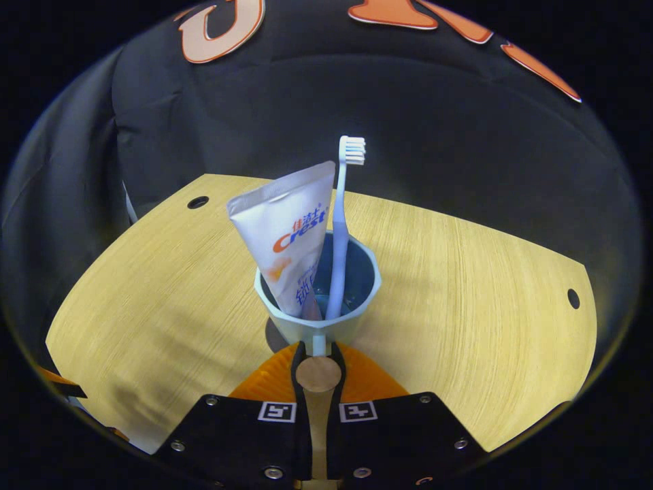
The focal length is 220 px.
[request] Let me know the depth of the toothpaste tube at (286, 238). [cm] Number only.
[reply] 7.6
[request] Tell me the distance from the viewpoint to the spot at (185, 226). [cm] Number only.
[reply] 34.0
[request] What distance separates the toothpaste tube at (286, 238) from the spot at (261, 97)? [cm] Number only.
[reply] 34.5
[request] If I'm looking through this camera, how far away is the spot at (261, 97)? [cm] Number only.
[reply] 26.9
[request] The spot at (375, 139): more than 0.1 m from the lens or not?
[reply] Yes
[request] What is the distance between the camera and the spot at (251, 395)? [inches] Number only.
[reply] 2.7
